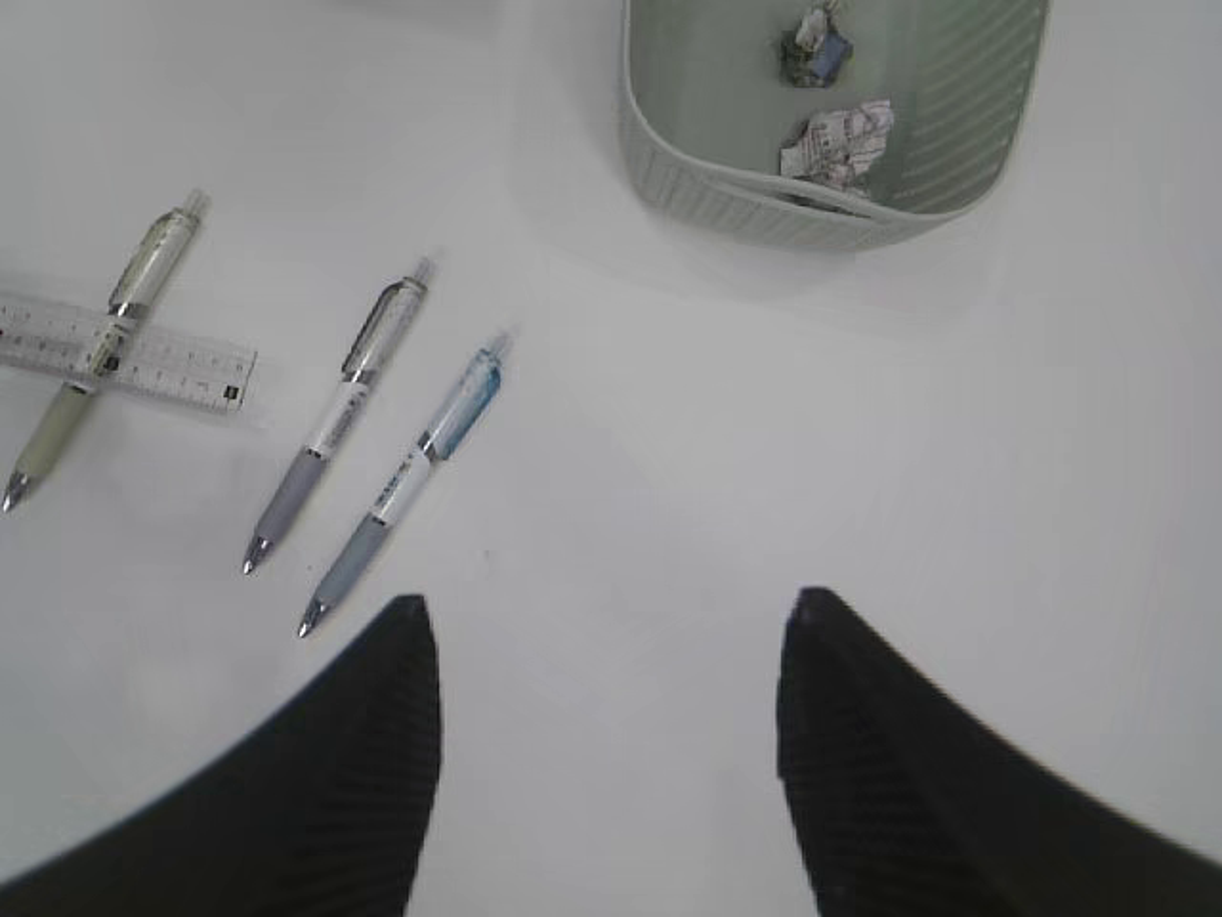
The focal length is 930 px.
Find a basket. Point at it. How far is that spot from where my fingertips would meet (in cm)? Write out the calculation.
Where the fingertips would meet: at (606, 619), depth ~ 12.1 cm
Basket: at (711, 113), depth ~ 43.6 cm
Forward = object depth - fingertip depth = 43.6 - 12.1 = 31.5 cm
Right of the fingertips ~ 4.5 cm
Down from the fingertips ~ -16.9 cm
Distance = sqrt(forward**2 + right**2 + down**2) = sqrt(31.5**2 + 4.5**2 + (-16.9)**2) = 36.0 cm
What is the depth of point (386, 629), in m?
0.106
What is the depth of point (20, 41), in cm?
40.7
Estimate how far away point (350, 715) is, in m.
0.088
